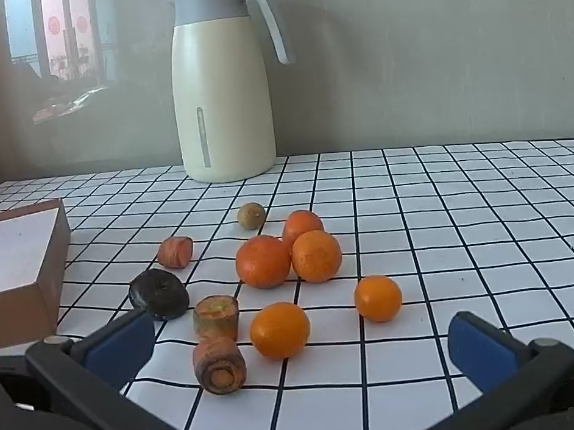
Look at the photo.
To grasp the small orange near [376, 292], the gripper must open about 3 cm.
Weighing the cream thermos jug near [220, 91] against the small orange near [376, 292] for camera distance, the nearer is the small orange.
